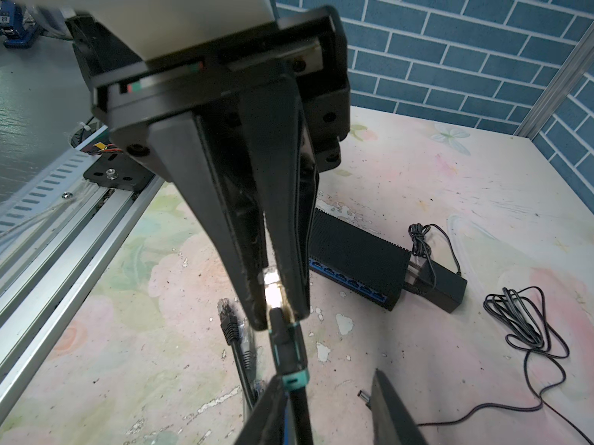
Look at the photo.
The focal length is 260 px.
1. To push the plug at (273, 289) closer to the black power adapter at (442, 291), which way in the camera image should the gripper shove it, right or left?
Right
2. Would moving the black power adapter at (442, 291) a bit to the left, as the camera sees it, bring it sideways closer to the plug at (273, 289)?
Yes
